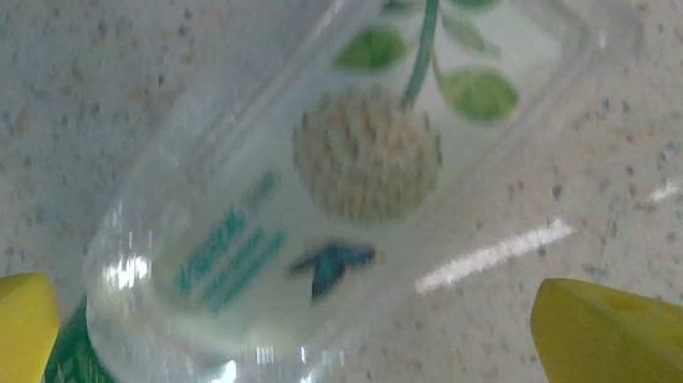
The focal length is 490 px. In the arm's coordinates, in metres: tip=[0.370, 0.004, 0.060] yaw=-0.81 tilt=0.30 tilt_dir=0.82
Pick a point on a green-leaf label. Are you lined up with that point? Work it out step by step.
Green-leaf label: at (378, 47)
Spot straight below the gripper: (292, 304)
Gap right in the image ~ 0.014 m
Gap up in the image ~ 0.049 m
Image right, in the arm's axes = (cos(yaw), sin(yaw)) = (cos(-0.81), sin(-0.81)) = (0.689, -0.724)
Image up, in the arm's axes = (-sin(yaw), cos(yaw)) = (0.724, 0.689)
Move = gap right * image right + gap up * image up = 0.014 * (0.689, -0.724) + 0.049 * (0.724, 0.689) = (0.045, 0.024) m
Goal = tip + move = (0.370, 0.004) + (0.045, 0.024) = (0.415, 0.028) m
Length of the move = sqrt(0.045**2 + 0.024**2) = 0.051 m
Lined up (within 0.02 m)? 0.051 >= 0.02, so no
